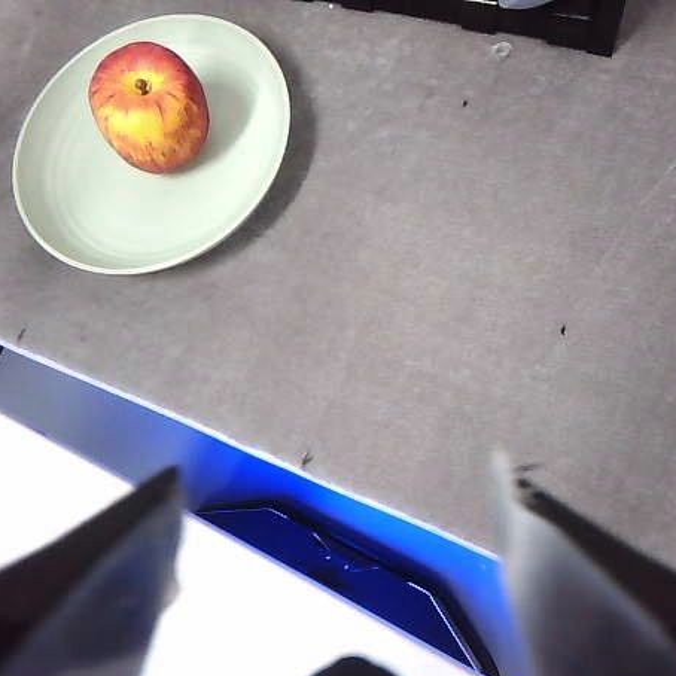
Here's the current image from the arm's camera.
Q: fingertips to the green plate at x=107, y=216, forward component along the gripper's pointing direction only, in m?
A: 0.347 m.
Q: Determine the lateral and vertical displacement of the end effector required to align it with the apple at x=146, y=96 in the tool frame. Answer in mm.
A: Left by 117 mm, up by 71 mm.
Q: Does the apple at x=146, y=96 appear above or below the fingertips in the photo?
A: Above.
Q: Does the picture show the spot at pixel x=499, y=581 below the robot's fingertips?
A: Yes.
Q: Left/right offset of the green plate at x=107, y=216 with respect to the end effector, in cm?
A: Left by 15.9 cm.
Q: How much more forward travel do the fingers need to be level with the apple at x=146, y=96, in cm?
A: 32.0 cm.
